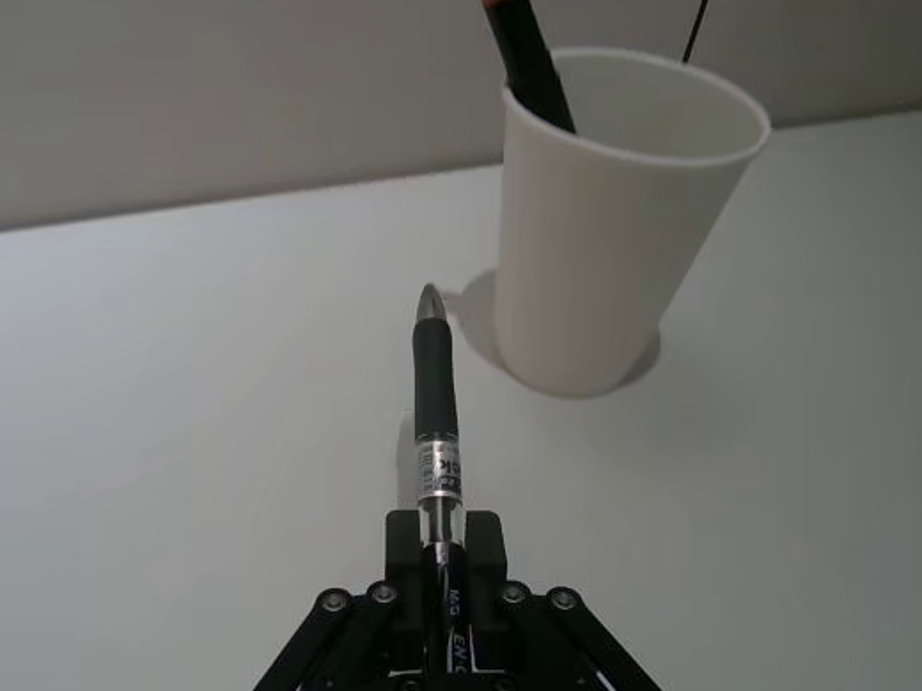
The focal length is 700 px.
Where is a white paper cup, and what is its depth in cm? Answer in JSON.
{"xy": [609, 209], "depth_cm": 21.9}
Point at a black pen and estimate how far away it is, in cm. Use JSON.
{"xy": [437, 410], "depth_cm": 18.9}
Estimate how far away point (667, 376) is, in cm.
30.6
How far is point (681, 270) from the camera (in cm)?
24.7
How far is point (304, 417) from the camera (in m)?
0.274
